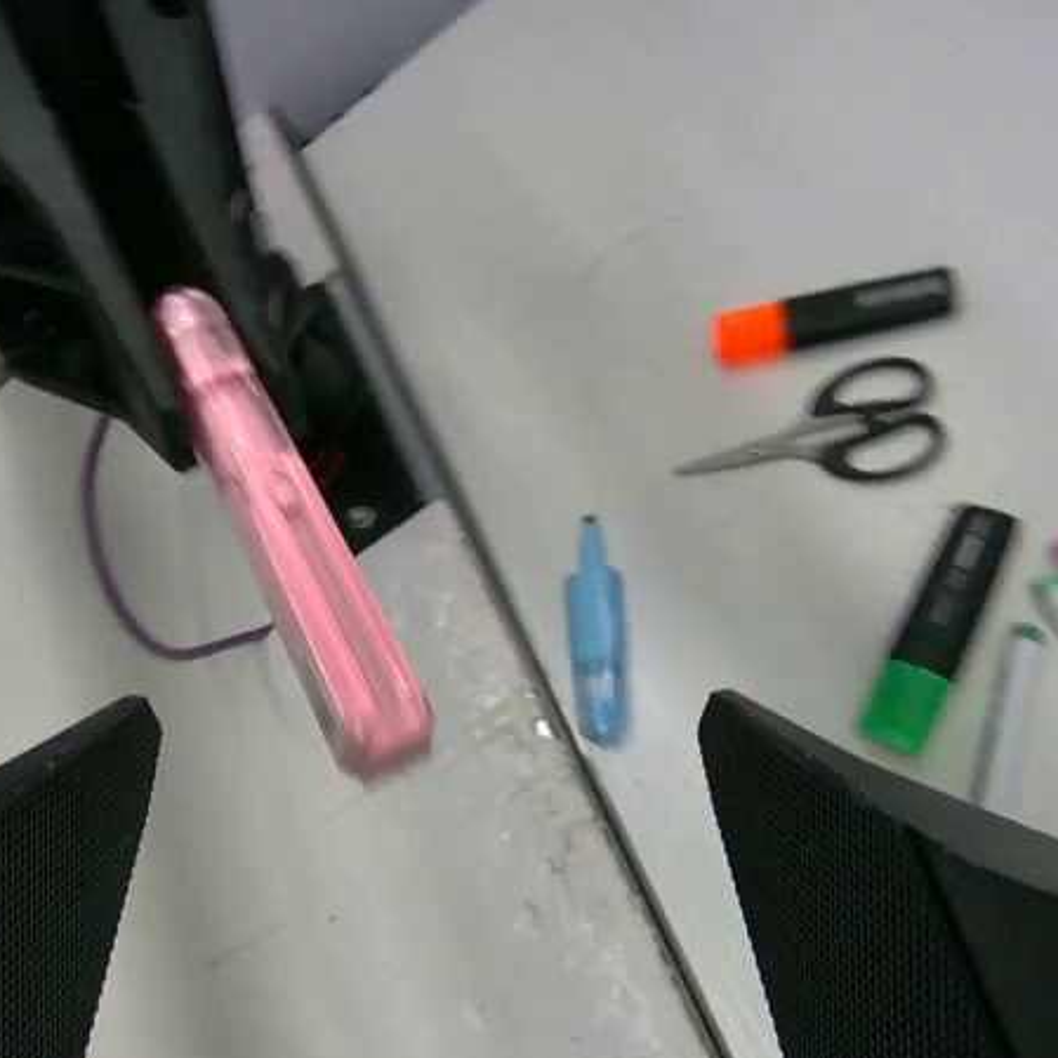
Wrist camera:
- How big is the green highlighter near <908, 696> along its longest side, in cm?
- approx. 10.4 cm
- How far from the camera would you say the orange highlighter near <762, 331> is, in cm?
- approx. 43.9 cm
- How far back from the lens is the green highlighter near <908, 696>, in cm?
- approx. 36.0 cm
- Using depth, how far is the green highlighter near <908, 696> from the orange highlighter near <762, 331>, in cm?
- approx. 18.5 cm
